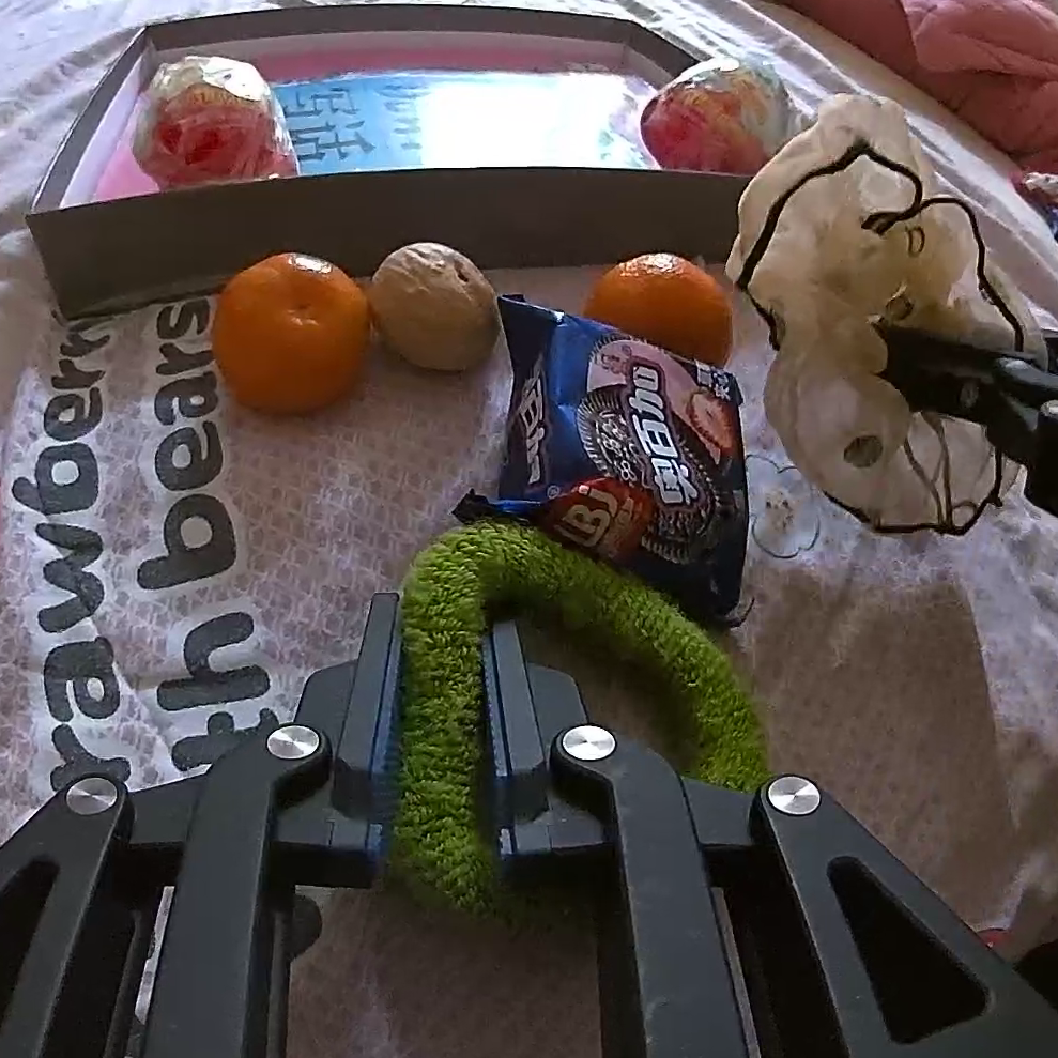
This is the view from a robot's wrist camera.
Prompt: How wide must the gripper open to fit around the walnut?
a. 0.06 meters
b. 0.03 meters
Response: b

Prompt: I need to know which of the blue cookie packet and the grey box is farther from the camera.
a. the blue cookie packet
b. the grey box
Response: b

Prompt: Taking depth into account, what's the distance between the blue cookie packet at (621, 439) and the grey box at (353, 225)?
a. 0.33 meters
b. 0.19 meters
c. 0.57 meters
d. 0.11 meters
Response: d

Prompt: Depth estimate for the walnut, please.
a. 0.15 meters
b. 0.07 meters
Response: a

